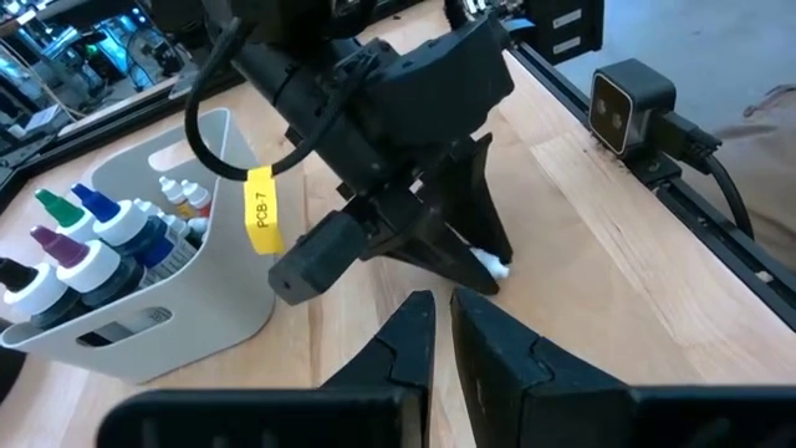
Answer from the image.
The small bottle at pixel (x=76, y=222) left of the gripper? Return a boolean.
true

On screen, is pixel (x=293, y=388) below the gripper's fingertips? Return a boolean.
true

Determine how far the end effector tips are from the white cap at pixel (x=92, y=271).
212 mm

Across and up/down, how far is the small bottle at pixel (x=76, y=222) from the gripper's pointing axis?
221 mm left, 29 mm down

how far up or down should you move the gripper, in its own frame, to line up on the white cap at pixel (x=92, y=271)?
43 mm down

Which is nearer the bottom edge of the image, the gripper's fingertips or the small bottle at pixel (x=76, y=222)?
the gripper's fingertips

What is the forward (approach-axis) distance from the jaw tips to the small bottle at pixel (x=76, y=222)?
146 mm

